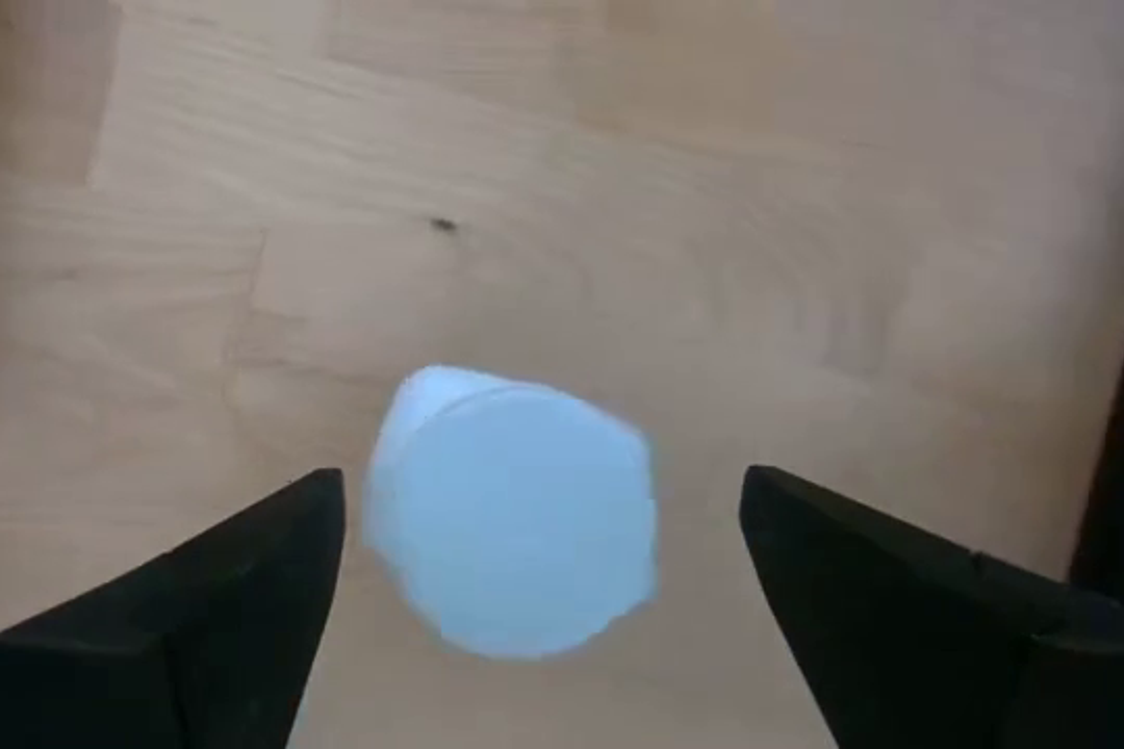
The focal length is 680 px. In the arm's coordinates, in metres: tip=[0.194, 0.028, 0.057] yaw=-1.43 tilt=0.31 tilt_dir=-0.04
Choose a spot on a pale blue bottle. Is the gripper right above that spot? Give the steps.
Pale blue bottle: at (513, 510)
Going straight down, the gripper lands at: (543, 493)
Error right in the picture: about -0.006 m
Error up in the picture: about 0.000 m
Picture right, in the arm's axes = (cos(yaw), sin(yaw)) = (cos(-1.43), sin(-1.43)) = (0.140, -0.990)
Picture up, in the arm's axes = (-sin(yaw), cos(yaw)) = (0.990, 0.140)
Move = error right * picture right + error up * picture up = -0.006 * (0.140, -0.990) + 0.000 * (0.990, 0.140) = (-0.001, 0.006) m
Goal = tip + move = (0.194, 0.028) + (-0.001, 0.006) = (0.193, 0.034) m
Distance to move = sqrt((-0.001)^2 + 0.006^2) = 0.006 m
Lined up (within 0.02 m)? 0.006 < 0.02, so yes
